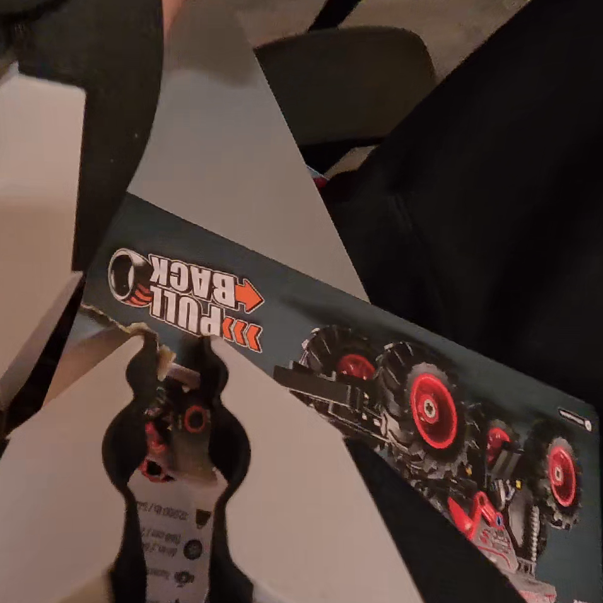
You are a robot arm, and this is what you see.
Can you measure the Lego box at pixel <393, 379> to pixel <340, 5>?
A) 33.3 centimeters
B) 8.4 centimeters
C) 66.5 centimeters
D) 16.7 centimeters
C
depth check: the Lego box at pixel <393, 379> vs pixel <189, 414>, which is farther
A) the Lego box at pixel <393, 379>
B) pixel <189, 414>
A
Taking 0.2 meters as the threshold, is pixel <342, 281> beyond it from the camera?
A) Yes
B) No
A
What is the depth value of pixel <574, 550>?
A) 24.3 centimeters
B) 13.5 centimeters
A
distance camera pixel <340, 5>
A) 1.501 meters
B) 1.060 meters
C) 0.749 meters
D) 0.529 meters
C
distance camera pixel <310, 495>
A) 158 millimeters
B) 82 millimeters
B
